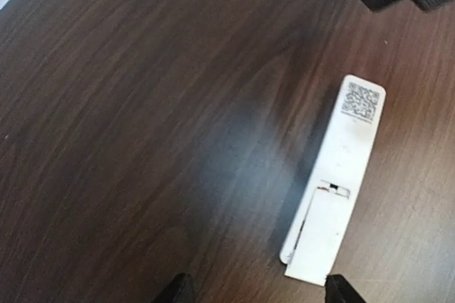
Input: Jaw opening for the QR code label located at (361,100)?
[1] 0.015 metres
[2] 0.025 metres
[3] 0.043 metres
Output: 2
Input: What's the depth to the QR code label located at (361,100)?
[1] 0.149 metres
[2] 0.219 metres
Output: 2
